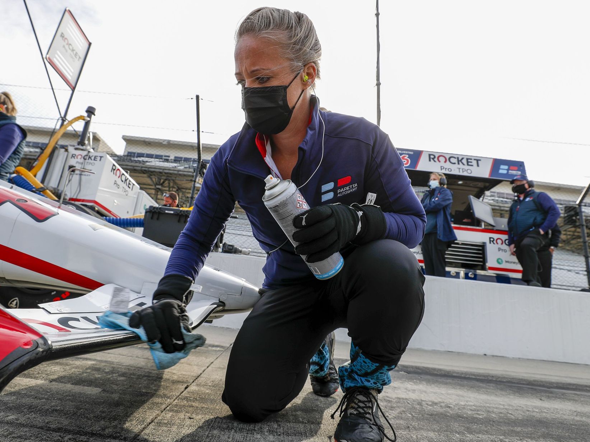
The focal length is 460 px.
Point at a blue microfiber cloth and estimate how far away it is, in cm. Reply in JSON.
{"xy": [154, 346], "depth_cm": 97.4}
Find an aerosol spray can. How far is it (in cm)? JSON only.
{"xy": [285, 215], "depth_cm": 99.7}
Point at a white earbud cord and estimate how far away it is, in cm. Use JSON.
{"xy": [321, 140], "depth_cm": 122.2}
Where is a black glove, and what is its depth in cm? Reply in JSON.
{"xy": [336, 229], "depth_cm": 100.0}
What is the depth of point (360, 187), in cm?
120.5
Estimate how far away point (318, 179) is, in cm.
120.5
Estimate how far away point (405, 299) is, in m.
1.06
